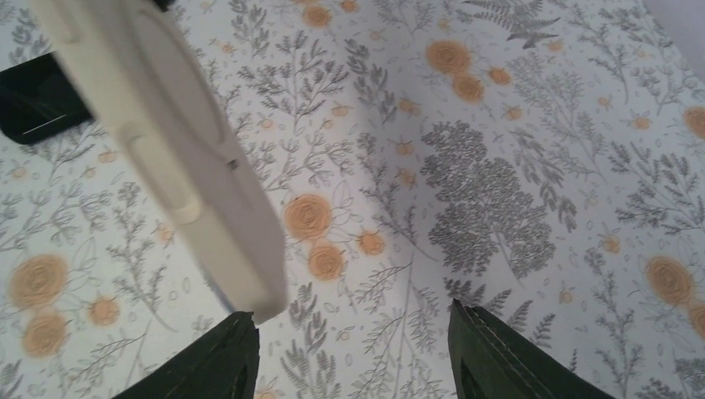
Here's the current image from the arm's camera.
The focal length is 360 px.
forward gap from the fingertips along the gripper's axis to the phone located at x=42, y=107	226 mm
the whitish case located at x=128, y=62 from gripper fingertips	87 mm
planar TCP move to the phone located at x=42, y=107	left 272 mm, up 16 mm
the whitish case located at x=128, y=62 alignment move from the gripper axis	left 54 mm, up 66 mm
